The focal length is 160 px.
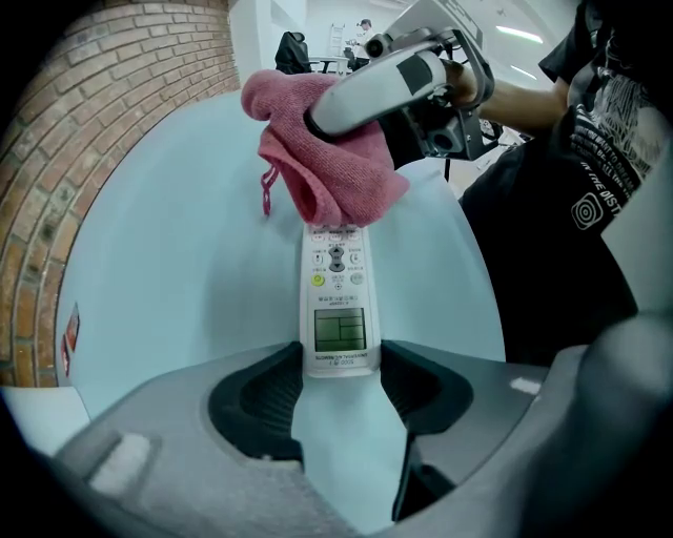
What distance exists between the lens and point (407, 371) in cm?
6.0

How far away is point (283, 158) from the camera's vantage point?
0.070 meters

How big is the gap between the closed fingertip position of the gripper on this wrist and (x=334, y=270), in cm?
5.0

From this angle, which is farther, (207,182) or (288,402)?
(207,182)

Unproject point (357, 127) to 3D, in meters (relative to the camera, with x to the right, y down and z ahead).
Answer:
(0.009, -0.073, 0.069)

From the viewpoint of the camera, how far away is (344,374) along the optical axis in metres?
0.079

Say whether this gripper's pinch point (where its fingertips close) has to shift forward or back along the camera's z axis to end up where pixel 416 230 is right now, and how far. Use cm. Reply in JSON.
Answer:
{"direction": "forward", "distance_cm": 3.6}

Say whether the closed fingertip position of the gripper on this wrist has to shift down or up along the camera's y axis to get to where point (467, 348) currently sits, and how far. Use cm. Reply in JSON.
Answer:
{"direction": "down", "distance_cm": 2.2}

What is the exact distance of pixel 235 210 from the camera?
0.134 m

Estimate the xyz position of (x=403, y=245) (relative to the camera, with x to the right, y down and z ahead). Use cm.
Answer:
(5.8, -1.7, 13.8)

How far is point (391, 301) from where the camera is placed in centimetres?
11.8

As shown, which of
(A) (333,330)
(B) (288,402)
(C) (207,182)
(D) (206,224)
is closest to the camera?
(B) (288,402)

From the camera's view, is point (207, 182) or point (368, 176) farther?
point (207, 182)

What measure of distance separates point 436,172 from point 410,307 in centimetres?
20.6

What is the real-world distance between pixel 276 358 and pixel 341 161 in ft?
0.332

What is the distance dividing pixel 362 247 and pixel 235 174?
0.172 metres

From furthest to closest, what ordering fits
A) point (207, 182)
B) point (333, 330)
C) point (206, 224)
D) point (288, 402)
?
point (207, 182) > point (206, 224) > point (333, 330) > point (288, 402)

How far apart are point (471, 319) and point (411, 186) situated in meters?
0.160

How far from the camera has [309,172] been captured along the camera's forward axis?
75 millimetres

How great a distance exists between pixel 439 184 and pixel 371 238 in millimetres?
145

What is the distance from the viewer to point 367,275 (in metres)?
0.115

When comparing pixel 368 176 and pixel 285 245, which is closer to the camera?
pixel 368 176

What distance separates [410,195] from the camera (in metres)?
0.164

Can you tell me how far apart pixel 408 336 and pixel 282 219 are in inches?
5.66

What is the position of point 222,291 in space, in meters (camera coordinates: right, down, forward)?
(-0.091, 0.022, 0.106)

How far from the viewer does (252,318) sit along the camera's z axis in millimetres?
102

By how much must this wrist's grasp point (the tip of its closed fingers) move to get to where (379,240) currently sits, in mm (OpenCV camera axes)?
(27, -74, 27)
